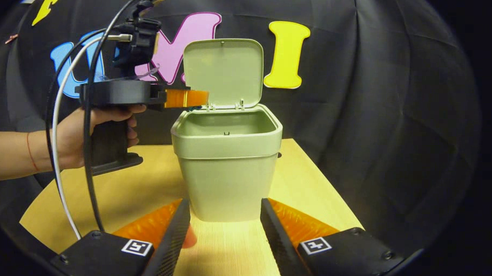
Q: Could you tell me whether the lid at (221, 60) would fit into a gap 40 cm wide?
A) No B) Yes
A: B
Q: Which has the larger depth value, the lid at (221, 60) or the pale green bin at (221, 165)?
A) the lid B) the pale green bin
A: A
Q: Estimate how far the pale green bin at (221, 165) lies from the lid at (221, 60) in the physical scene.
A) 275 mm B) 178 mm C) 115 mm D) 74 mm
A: A
